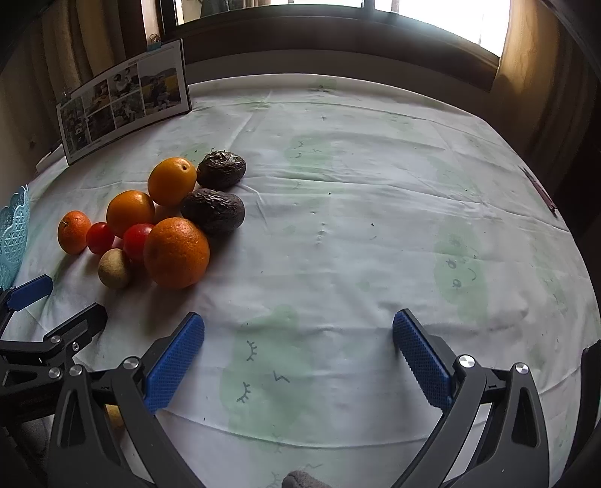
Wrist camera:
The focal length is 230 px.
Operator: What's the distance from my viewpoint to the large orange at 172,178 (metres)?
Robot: Around 0.143 metres
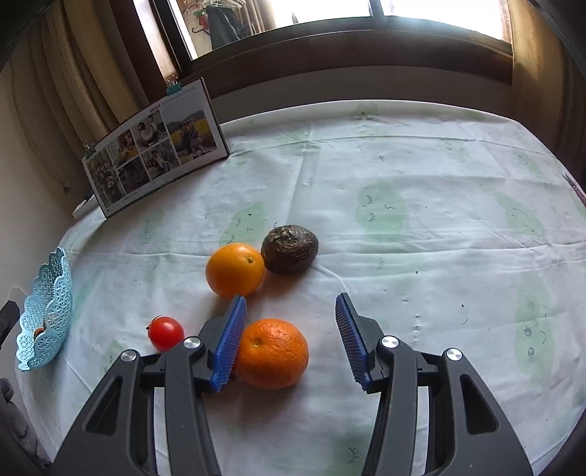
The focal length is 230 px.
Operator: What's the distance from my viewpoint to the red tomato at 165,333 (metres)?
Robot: Around 0.130 metres
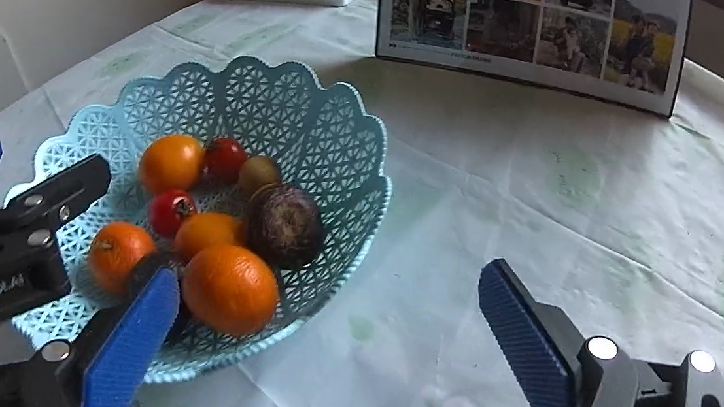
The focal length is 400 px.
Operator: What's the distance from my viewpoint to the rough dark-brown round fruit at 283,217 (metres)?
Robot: Around 0.182 metres
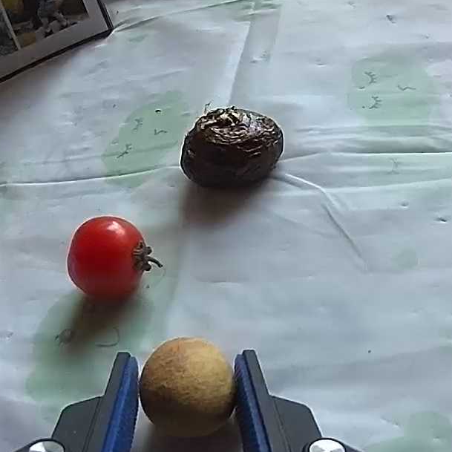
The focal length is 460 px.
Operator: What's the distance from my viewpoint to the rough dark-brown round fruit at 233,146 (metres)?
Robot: Around 0.170 metres
